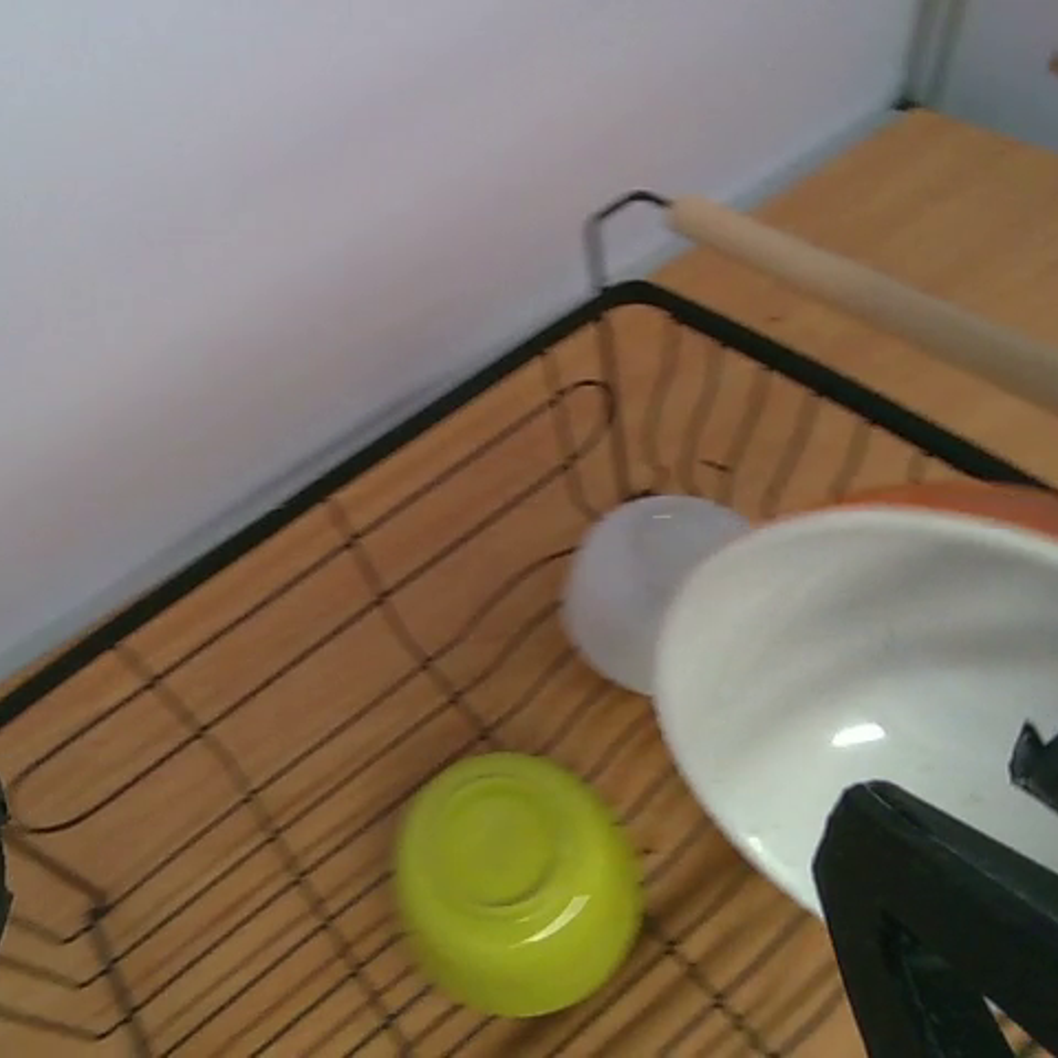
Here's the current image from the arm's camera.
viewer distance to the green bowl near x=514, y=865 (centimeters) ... 35
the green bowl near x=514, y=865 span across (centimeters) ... 10
